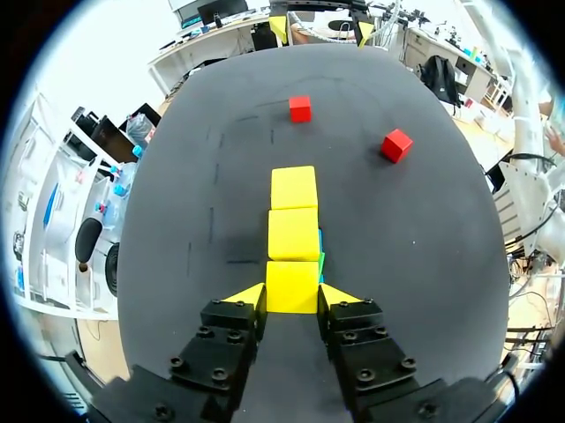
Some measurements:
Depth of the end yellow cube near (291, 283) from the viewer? 9.7 centimeters
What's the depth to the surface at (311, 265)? 10.2 centimeters
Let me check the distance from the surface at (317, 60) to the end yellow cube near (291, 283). 50.9 centimeters
